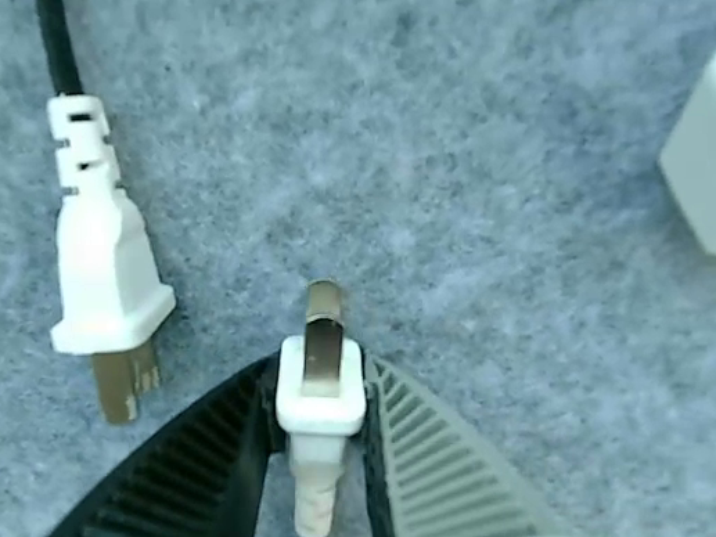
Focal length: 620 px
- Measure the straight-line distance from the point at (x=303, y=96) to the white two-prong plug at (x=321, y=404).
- 2.1 inches
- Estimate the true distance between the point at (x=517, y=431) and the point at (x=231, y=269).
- 2.6 inches
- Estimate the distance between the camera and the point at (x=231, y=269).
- 4.6 inches
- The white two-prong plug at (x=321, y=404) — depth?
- 4.3 inches
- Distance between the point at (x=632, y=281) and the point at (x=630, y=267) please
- 0.1 inches
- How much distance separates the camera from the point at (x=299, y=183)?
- 4.3 inches
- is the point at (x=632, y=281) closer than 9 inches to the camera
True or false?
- true
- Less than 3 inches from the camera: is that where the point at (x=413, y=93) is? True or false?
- false
